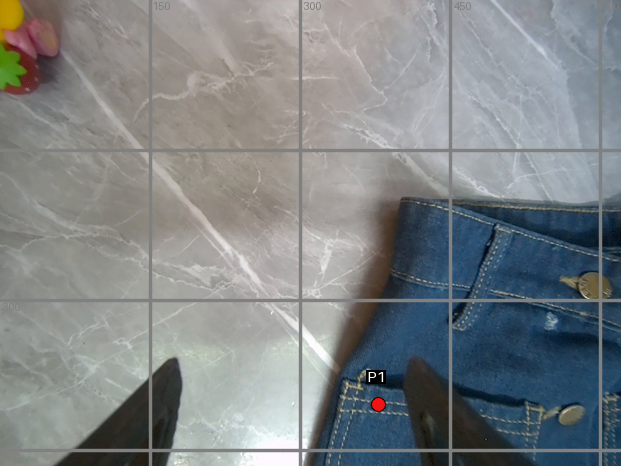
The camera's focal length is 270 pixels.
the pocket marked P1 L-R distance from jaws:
2 inches to the right.
